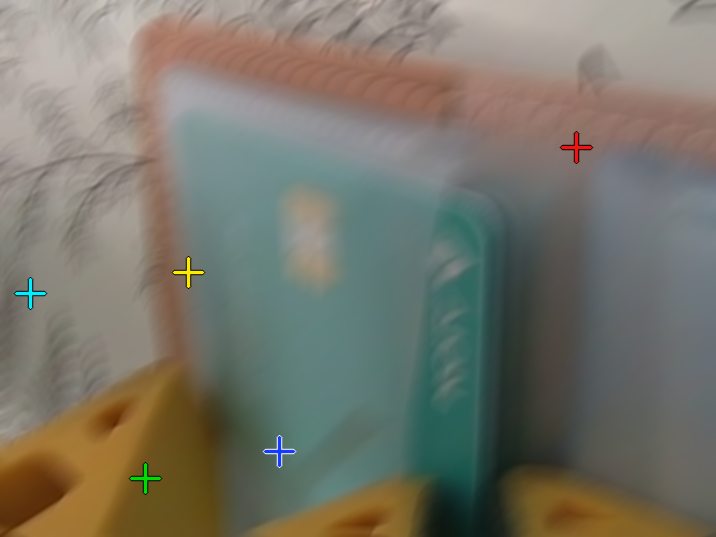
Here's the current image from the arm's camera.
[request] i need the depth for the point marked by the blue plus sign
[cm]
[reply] Around 12.2 cm
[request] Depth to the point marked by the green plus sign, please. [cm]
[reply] Around 10.9 cm
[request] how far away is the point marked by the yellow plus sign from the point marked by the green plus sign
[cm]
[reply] Around 3.2 cm
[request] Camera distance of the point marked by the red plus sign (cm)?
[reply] Around 8.3 cm
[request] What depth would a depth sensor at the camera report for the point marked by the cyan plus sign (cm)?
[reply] Around 18.6 cm
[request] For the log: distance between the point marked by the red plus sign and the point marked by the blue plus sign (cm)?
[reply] Around 6.4 cm
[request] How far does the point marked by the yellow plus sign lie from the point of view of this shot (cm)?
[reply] Around 12.9 cm
